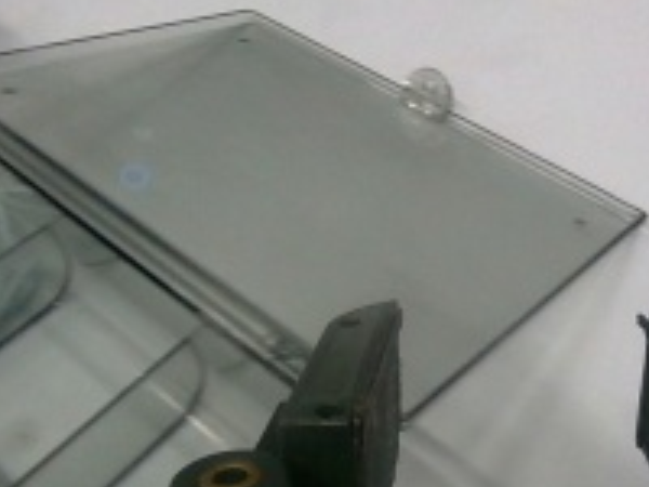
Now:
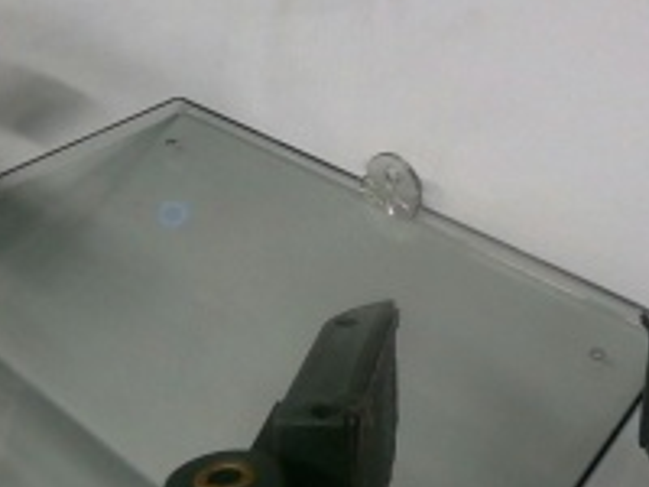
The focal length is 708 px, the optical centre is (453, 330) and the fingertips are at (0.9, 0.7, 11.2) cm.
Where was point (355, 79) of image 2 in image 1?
[402, 16]
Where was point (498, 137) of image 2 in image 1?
[517, 71]
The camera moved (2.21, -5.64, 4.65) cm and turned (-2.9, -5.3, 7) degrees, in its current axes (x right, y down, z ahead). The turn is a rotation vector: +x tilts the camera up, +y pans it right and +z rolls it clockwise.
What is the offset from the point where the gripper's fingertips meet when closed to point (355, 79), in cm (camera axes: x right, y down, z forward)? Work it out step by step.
Match in image 1: (402, 16)
Lens distortion: small
With the camera's turn undone = (402, 16) rotated by (2.9, 5.3, -7) degrees = (426, -21)
Parallax in y = -21 − 79 = -100 px
Pixels from centre = -21 − 330 = -351 px
Depth = (focal length × move down − pixels from centre × move ahead) ÷ parallax = (708 × (-5.64) − (-351) × 4.65) ÷ (-100) = (-3993.12 − (-1632.15)) ÷ (-100) = -2360.97 ÷ (-100) = 23.6 cm
Right of the camera = (x − centre x) × depth ÷ focal length = (355 − 453) × 23.6 ÷ 708 = -3.3 cm
Down from the camera = (y − centre y) × depth ÷ focal length = (79 − 330) × 23.6 ÷ 708 = -8.4 cm
Offset = (right, down, depth) − fingertips = (-3.3, -8.4, 23.6) − (0.9, 0.7, 11.2) = (-4.2, -9.1, 12.4) cm
If I closed now, would that point be between the fingertips? no
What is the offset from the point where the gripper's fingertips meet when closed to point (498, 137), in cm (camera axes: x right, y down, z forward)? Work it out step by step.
Match in image 1: (517, 71)
Lens distortion: small
With the camera's turn undone = (517, 71) rotated by (2.9, 5.3, -7) degrees = (550, 16)
Parallax in y = 16 − 137 = -121 px
Pixels from centre = 16 − 330 = -314 px
Depth = (focal length × move down − pixels from centre × move ahead) ÷ parallax = (708 × (-5.64) − (-314) × 4.65) ÷ (-121) = (-3993.12 − (-1460.1)) ÷ (-121) = -2533.02 ÷ (-121) = 20.9 cm
Right of the camera = (x − centre x) × depth ÷ focal length = (498 − 453) × 20.9 ÷ 708 = 1.3 cm
Down from the camera = (y − centre y) × depth ÷ focal length = (137 − 330) × 20.9 ÷ 708 = -5.7 cm
Offset = (right, down, depth) − fingertips = (1.3, -5.7, 20.9) − (0.9, 0.7, 11.2) = (0.4, -6.4, 9.7) cm
If I closed now, would that point be between the fingertips? no
